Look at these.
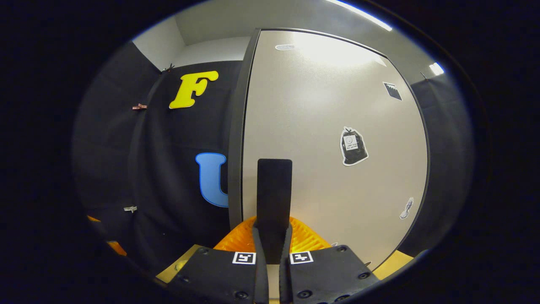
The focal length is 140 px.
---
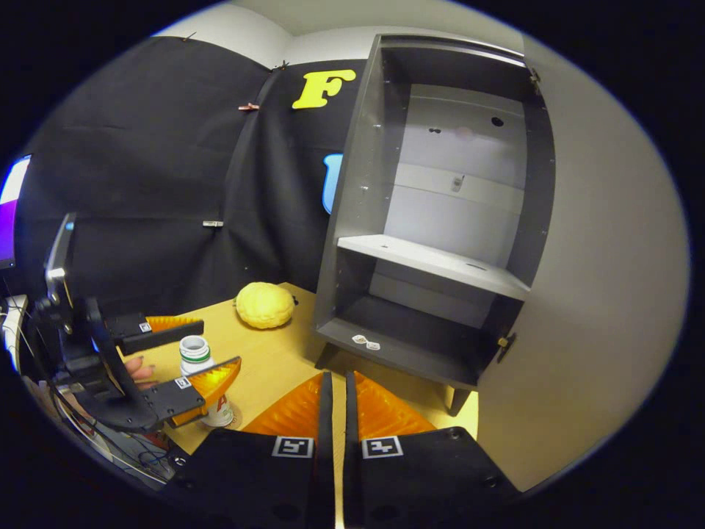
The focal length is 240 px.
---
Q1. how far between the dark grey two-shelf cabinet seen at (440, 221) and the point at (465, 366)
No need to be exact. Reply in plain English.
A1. My estimate is 376 millimeters.

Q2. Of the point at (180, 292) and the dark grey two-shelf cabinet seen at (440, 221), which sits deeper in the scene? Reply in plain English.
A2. The point at (180, 292) sits farther back.

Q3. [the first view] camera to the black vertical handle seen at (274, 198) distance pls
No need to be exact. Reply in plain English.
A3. The depth is 108 millimeters.

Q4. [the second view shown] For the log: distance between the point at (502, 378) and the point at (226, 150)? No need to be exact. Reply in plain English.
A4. ~1256 millimeters

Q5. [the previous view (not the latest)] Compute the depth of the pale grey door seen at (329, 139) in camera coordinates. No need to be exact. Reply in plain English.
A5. About 154 millimeters.

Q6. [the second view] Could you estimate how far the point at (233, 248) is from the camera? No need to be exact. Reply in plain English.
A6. Maybe 978 millimeters.

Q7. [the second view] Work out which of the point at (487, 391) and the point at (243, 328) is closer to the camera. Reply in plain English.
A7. The point at (487, 391), it seems.

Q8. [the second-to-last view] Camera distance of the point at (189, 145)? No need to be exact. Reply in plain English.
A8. Close to 594 millimeters.

